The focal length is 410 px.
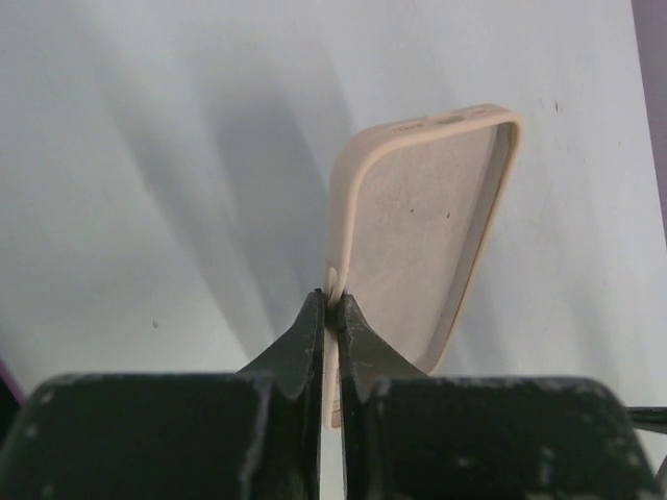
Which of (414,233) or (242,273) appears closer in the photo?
(414,233)

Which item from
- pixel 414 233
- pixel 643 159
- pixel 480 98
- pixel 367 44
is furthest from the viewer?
pixel 643 159

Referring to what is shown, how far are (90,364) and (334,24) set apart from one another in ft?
0.635

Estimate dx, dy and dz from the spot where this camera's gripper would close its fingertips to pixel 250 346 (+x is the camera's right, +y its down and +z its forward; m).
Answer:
(-0.039, 0.026, 0.043)

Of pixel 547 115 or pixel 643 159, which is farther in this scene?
pixel 643 159

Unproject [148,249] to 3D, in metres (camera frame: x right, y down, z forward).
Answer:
(-0.077, -0.002, 0.165)

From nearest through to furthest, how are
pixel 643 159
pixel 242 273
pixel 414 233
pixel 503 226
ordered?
pixel 414 233 < pixel 242 273 < pixel 503 226 < pixel 643 159

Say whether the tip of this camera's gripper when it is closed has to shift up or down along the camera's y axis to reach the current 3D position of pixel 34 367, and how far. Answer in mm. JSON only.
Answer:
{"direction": "down", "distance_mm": 24}

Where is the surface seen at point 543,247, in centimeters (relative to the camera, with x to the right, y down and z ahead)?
(16.8, -0.5, 32.9)

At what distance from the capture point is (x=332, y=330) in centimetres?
14.0

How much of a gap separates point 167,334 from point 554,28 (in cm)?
36.2

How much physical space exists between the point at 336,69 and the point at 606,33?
31.5cm

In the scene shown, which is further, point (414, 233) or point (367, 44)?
point (367, 44)

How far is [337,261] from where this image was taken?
0.131 m

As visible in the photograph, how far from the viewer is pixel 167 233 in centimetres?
16.9

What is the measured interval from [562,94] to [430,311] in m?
0.251

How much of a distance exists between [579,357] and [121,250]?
0.388 metres

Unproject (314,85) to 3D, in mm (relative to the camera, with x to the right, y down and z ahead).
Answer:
(-12, -84, 204)

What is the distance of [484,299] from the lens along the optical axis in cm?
29.0

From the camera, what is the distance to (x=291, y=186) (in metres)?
0.200

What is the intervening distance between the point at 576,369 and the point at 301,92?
1.138 feet

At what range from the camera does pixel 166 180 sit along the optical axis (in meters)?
0.168

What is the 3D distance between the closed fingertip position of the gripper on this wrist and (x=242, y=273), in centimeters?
5.8

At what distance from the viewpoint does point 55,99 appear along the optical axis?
0.145 m

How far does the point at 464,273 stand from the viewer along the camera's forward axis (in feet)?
0.650

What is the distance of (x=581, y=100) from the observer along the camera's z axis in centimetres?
35.2

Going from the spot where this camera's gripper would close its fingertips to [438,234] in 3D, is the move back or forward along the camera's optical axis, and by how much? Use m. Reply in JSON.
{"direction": "forward", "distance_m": 0.023}
